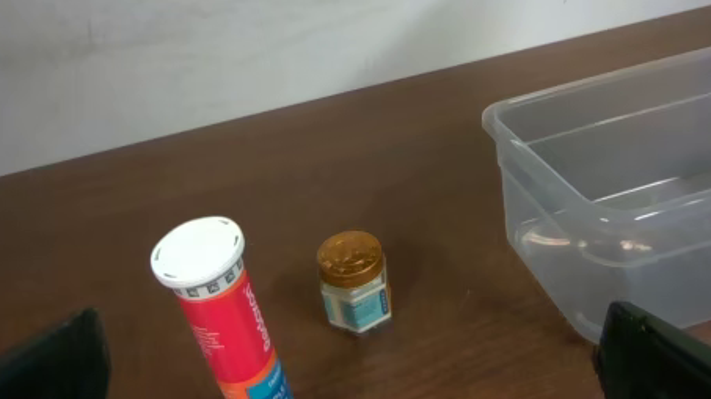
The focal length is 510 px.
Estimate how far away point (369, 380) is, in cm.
27.9
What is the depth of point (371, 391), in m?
0.273
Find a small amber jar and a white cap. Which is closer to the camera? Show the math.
Small amber jar: pixel (350, 253), depth ≈ 29.3 cm
White cap: pixel (201, 247), depth ≈ 17.8 cm
Depths: 17.8 < 29.3
Closer: white cap
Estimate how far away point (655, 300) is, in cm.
24.9
